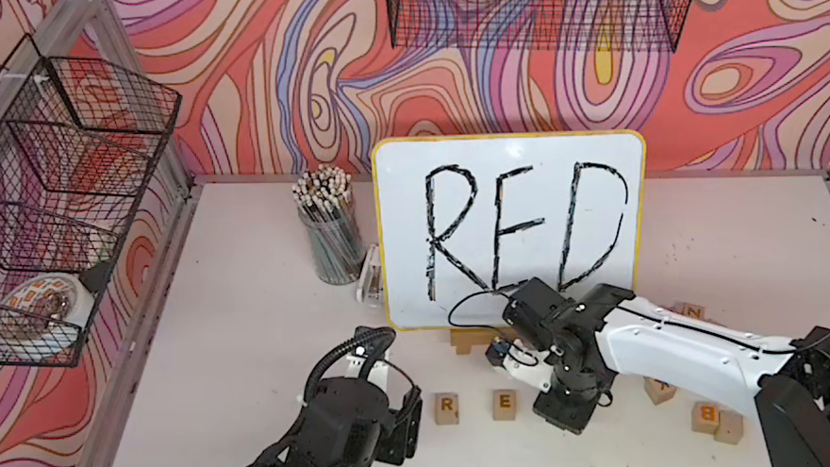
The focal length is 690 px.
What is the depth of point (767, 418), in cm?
50.3
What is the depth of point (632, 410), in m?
0.946
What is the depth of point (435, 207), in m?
0.899
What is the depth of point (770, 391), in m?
0.511
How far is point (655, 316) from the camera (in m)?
0.631
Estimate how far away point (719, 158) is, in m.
1.250
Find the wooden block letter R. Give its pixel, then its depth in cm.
(447, 408), 91.8 cm
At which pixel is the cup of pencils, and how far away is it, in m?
(324, 198), 0.947 m
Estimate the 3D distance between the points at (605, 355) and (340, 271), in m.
0.526
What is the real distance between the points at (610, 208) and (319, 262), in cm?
44.6
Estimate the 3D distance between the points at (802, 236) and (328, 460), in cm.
88.3
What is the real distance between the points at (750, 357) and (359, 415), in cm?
32.5
